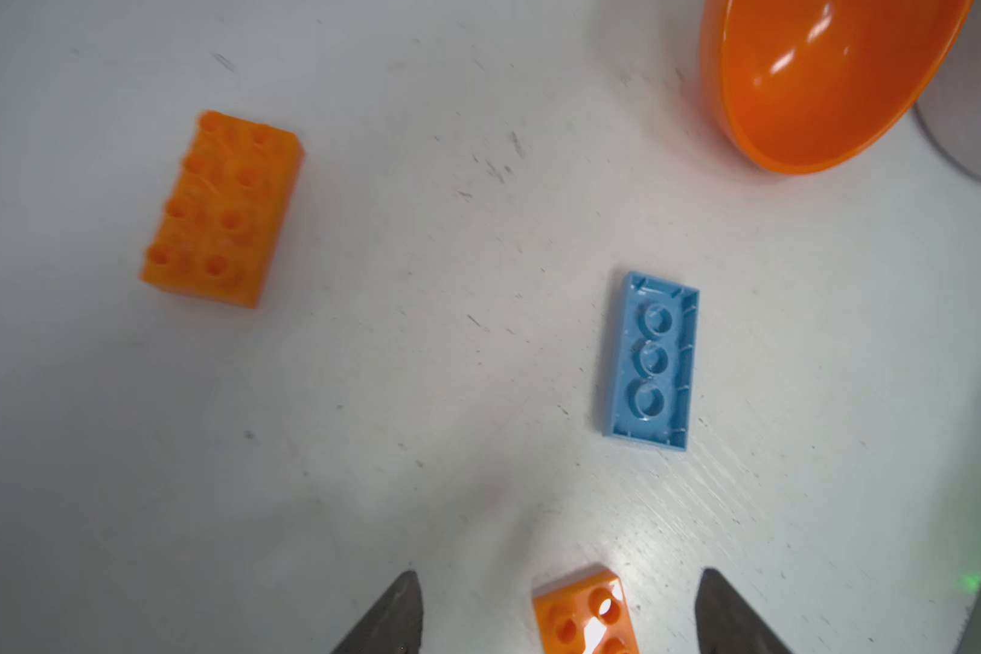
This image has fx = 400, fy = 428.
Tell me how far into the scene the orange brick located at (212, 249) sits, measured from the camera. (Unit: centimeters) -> Looks like 13.7 centimeters.
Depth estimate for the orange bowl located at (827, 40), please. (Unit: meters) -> 0.188 meters from the camera.
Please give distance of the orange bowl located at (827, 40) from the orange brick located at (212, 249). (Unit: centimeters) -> Just about 27.0 centimeters.
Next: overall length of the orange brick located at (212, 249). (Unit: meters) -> It's about 0.062 meters long.
